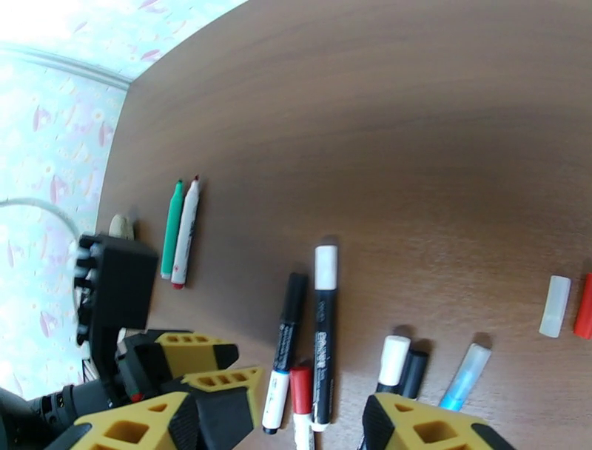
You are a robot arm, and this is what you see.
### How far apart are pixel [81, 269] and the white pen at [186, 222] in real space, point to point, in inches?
8.3 in

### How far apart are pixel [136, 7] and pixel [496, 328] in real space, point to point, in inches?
26.8 in

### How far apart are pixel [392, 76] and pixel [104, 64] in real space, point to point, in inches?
27.7 in

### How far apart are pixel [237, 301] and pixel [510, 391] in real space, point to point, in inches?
9.8 in

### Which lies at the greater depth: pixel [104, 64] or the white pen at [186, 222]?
Pixel [104, 64]

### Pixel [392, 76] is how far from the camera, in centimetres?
21.6 cm

